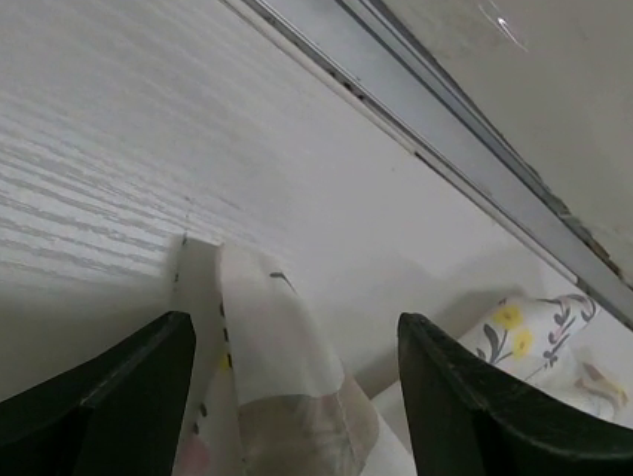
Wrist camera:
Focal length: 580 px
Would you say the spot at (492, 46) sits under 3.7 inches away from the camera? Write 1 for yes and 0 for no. 0
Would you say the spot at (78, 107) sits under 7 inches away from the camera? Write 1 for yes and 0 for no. 1
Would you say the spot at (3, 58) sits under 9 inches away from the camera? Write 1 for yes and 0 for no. 1
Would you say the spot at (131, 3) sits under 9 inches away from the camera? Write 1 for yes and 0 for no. 1
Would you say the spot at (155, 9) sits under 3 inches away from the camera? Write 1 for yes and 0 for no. 0
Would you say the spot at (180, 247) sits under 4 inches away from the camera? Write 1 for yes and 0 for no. 0
